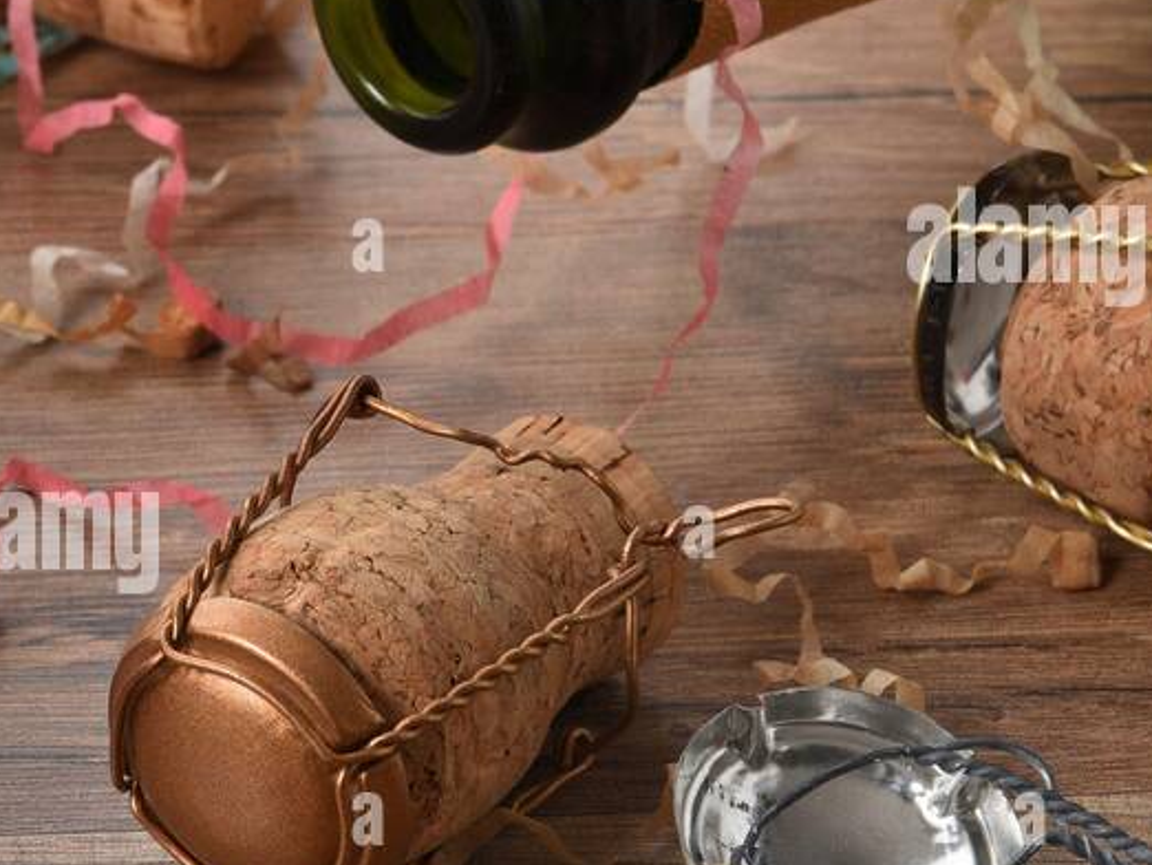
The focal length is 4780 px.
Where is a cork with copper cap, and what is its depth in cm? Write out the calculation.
Pixel: (391, 654)
Edge pixels: (144, 821), (782, 499)
Span in the image = sqrt((782 - 144)^2 + (821 - 499)^2) = 715 px
Physical span: about 5.7 cm
Distance = focal length * physical span / span in the image = 4780 * 5.7 / 715 = 38.1 cm
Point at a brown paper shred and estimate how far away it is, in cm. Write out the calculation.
Pixel: (892, 577)
Edge pixels: (724, 594), (1097, 554)
Span in the image = sqrt((1097 - 724)^2 + (594 - 554)^2) = 375 px
Physical span: about 3.3 cm
Distance = focal length * physical span / span in the image = 4780 * 3.3 / 375 = 42.1 cm
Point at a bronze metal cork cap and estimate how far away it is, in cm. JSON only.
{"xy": [257, 762], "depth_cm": 38.0}
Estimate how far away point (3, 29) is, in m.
0.481
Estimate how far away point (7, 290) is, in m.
0.455
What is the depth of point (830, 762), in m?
0.401
